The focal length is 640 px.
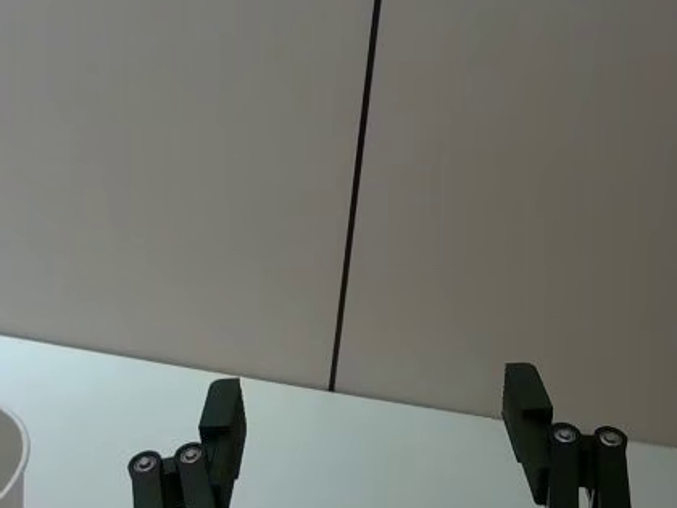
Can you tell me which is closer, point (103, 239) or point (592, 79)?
point (592, 79)

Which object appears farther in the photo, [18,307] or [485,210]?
[18,307]

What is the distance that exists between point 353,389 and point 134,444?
0.183 metres

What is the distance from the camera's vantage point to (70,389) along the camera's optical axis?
0.532 metres

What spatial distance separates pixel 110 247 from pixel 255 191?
0.134m

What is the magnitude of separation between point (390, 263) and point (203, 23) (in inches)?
9.01

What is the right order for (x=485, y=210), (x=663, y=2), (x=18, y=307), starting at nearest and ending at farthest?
(x=663, y=2), (x=485, y=210), (x=18, y=307)

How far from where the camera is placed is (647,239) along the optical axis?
0.476 m

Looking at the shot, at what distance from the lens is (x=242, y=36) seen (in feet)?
1.439

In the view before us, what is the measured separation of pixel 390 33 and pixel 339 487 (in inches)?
13.29

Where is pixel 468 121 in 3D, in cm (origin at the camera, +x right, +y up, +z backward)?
(9.4, 9.6, -45.0)

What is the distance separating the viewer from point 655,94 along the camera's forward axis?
426 mm

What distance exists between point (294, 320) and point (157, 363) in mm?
128

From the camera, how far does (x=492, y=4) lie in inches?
16.21

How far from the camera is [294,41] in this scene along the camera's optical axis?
43.7cm

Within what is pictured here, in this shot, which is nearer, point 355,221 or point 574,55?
point 574,55

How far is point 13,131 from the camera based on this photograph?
48.9cm

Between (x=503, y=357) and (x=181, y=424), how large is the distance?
0.269 meters

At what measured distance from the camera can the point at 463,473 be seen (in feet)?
1.702

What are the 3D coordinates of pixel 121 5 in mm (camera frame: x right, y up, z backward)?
(-152, 174, -437)

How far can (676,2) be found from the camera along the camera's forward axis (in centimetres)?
39.8

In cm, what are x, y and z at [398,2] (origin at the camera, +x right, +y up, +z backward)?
(4.1, 17.1, -41.8)

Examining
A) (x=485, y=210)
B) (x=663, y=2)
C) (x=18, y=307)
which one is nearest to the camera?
(x=663, y=2)
